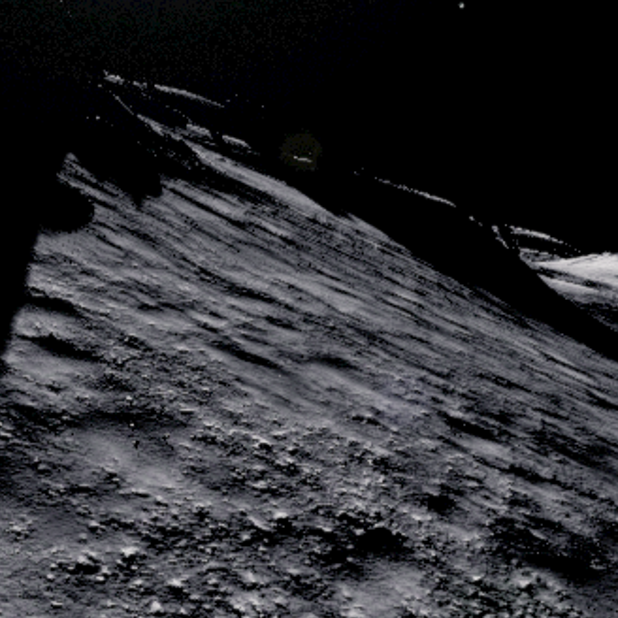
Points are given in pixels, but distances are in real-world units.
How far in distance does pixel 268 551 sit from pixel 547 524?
385cm

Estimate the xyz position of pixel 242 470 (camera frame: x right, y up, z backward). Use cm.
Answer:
(-54, -133, -520)

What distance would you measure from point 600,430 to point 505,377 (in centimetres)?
206

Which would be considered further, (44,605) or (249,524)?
(249,524)

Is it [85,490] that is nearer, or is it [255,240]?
[85,490]

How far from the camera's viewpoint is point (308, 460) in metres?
5.83

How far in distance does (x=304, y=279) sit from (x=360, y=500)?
809 centimetres

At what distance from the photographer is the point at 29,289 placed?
668 centimetres

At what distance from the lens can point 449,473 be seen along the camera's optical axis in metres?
6.93

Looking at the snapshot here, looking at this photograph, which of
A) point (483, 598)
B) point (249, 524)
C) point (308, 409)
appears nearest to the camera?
point (249, 524)

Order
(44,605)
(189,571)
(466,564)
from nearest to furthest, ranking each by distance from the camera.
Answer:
(44,605) → (189,571) → (466,564)

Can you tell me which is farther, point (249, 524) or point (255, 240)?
point (255, 240)

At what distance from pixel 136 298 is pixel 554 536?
562cm

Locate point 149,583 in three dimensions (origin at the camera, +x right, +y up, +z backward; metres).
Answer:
(-0.91, -1.57, -3.69)

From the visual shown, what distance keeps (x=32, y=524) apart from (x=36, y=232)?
5.53m

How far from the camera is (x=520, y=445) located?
8.99m

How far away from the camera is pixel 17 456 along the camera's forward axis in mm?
4202

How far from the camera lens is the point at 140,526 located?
13.4 feet

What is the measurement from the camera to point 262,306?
32.7 ft

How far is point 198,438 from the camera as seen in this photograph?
5376mm

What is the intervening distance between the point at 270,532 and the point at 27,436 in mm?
1851

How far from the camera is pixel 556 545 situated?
21.0 feet

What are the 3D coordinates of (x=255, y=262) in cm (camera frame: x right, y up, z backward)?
(-109, 98, -1262)
